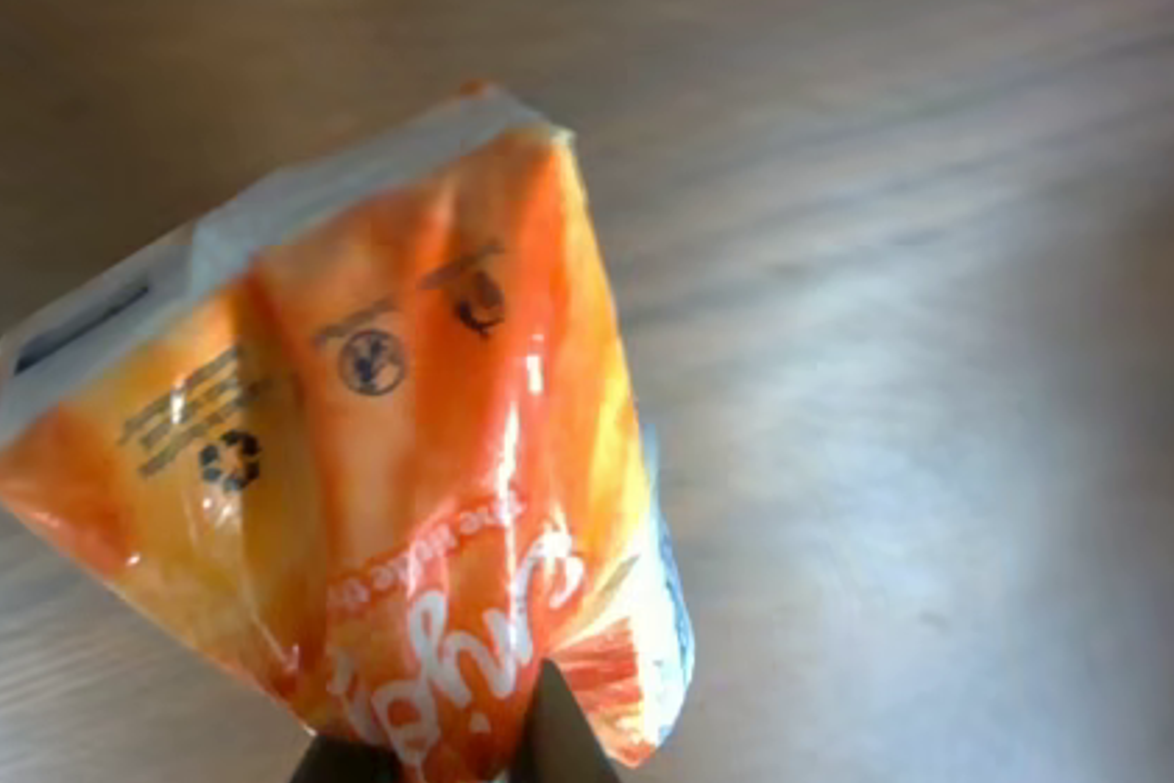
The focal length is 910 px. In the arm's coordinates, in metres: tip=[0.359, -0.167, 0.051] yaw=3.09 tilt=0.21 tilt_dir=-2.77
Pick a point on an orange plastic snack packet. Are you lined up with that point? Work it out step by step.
Orange plastic snack packet: pixel (313, 427)
Spot straight below the gripper: (387, 462)
Gap right in the picture ≈ -0.013 m
Gap up in the picture ≈ 0.034 m
Picture right, in the arm's axes = (cos(yaw), sin(yaw)) = (cos(3.09), sin(3.09)) = (-0.999, 0.052)
Picture up, in the arm's axes = (-sin(yaw), cos(yaw)) = (-0.052, -0.999)
Move = gap right · picture right + gap up · picture up = -0.013 · (-0.999, 0.052) + 0.034 · (-0.052, -0.999) = (0.011, -0.035) m
New position = tip + move = (0.359, -0.167) + (0.011, -0.035) = (0.370, -0.202) m
Length of the move = √(0.011² + (-0.035)²) = 0.037 m
Lined up (within 0.02 m)? 0.037 ≥ 0.02, so no
